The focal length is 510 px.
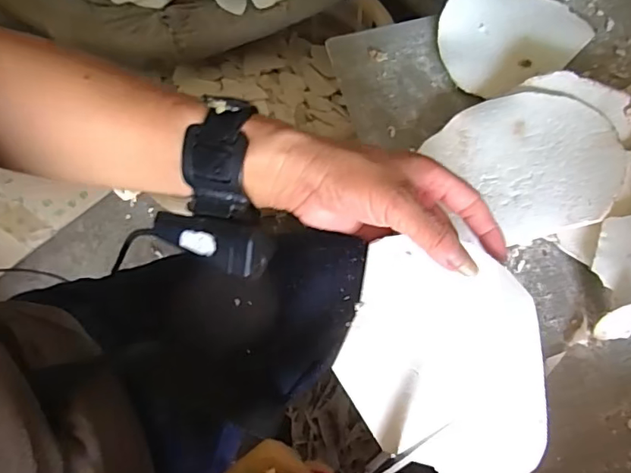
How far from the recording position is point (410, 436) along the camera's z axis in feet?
0.936

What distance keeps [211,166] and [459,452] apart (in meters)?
0.215

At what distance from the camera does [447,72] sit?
0.484 metres

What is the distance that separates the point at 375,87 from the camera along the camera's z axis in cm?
48.8

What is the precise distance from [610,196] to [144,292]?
1.268 ft

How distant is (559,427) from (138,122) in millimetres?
342

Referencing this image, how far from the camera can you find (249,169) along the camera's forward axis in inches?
11.76

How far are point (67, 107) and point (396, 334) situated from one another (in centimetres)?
22.4

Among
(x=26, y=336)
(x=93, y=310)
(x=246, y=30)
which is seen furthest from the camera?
(x=246, y=30)

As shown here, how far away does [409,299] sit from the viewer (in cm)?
30.7

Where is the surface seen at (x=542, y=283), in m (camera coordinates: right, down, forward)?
(0.182, 0.038, 0.390)

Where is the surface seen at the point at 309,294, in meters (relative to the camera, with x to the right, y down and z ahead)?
(-0.004, 0.052, 0.458)

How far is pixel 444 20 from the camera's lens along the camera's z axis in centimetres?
49.3

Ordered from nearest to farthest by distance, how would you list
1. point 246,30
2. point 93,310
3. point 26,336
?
point 26,336 < point 93,310 < point 246,30

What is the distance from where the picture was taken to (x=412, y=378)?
0.296 m

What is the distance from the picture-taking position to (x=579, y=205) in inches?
15.05

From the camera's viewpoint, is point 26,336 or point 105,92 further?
point 26,336

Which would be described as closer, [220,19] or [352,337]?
[352,337]

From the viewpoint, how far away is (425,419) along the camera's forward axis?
0.289 meters

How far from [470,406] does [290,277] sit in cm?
21.4

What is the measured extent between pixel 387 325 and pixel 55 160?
0.217m

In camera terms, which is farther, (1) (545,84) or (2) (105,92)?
(1) (545,84)

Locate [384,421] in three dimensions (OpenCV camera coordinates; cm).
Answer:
(4.0, 10.6, 28.8)
